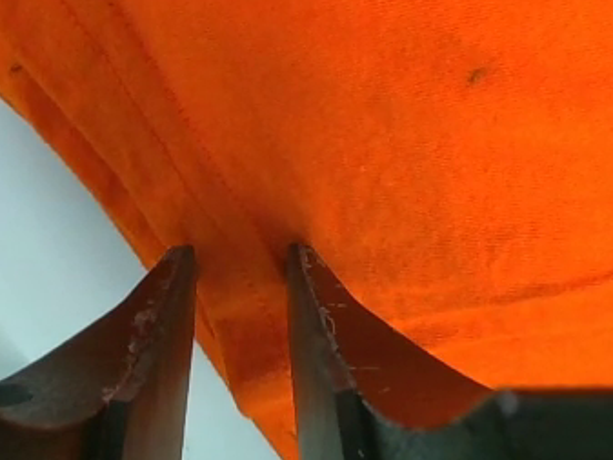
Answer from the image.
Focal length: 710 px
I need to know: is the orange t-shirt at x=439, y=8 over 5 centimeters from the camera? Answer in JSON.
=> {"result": true}
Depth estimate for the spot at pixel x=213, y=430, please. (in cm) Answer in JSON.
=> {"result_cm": 19.5}
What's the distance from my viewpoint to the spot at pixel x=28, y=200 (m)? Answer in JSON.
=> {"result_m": 0.162}
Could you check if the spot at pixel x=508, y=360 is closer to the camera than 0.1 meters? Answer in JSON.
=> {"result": false}
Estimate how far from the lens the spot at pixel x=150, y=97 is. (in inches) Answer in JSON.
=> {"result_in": 5.5}
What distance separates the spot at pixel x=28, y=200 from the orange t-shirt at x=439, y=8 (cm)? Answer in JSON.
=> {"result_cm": 10.3}
